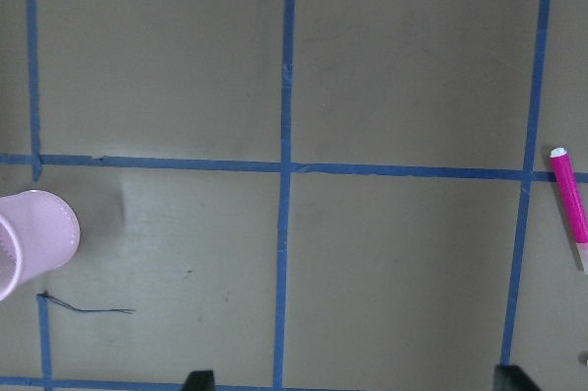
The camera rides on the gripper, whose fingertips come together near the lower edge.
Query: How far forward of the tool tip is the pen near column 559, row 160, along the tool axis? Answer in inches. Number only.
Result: 11.3
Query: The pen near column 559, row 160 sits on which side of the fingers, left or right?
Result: right
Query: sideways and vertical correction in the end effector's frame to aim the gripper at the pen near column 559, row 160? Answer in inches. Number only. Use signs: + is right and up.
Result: (8.5, 3.1)
